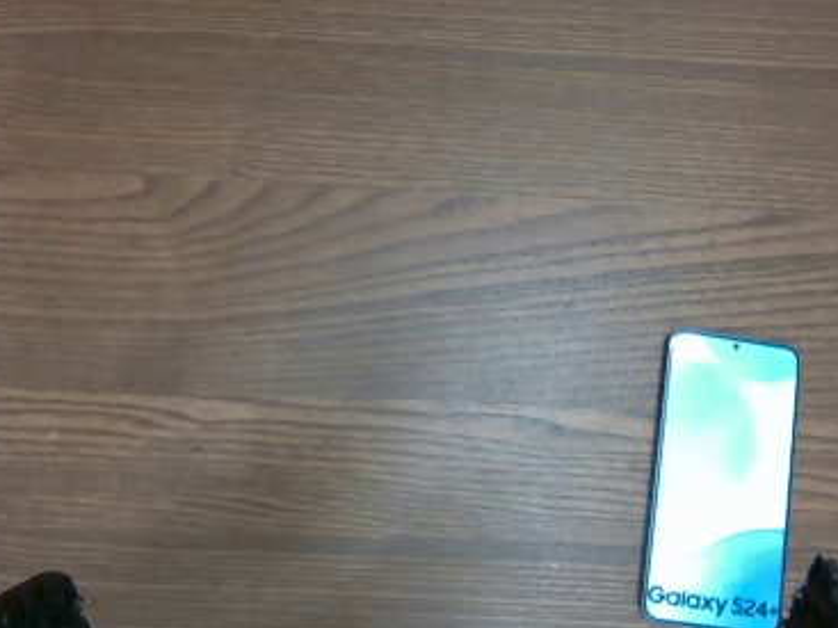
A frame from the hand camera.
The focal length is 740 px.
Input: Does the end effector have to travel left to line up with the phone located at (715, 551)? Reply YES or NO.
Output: NO
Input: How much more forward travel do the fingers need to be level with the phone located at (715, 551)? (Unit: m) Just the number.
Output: 0.238
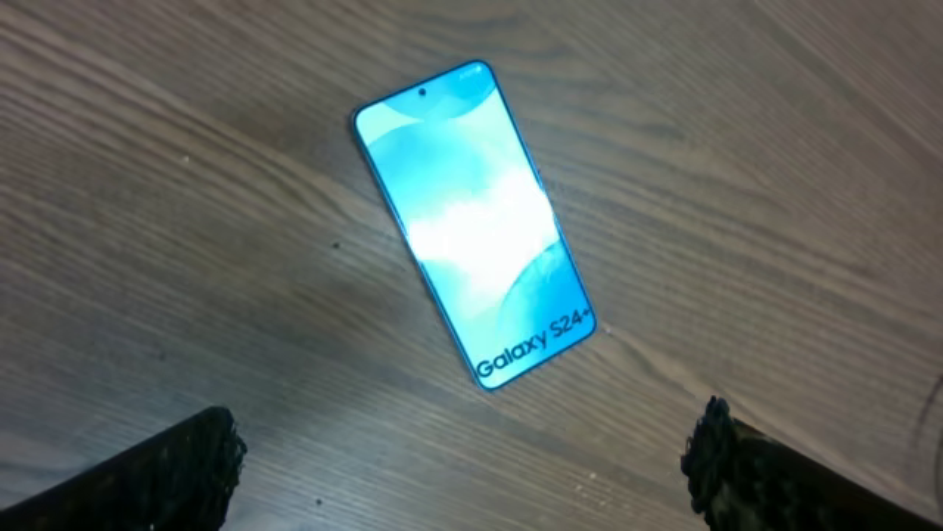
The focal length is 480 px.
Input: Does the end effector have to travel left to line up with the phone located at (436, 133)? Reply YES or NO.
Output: YES
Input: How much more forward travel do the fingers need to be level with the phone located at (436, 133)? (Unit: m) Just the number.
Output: 0.165
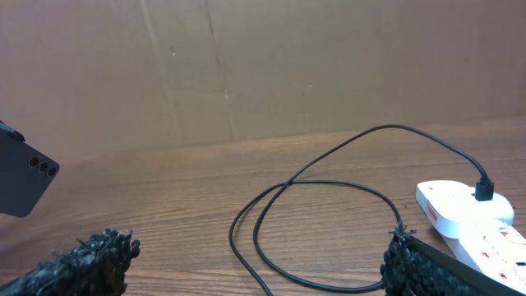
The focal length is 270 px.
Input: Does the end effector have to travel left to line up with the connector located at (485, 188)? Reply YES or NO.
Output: NO
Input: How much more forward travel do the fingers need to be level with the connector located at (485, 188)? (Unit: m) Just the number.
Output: 0.153
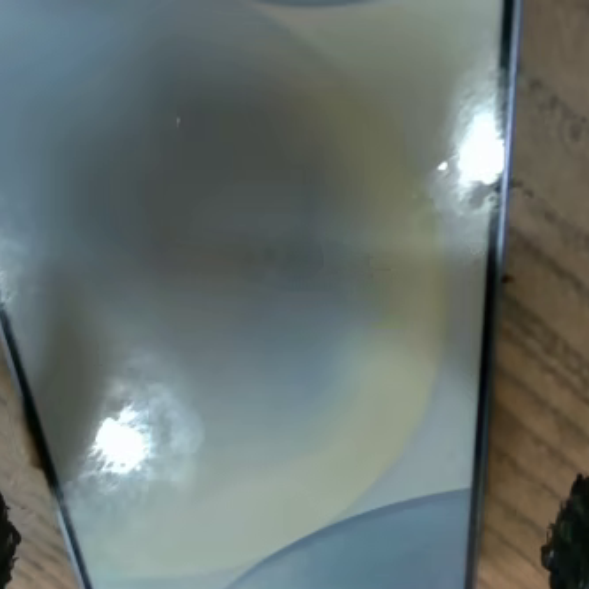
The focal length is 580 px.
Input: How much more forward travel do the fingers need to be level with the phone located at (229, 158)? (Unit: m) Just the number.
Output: 0.014
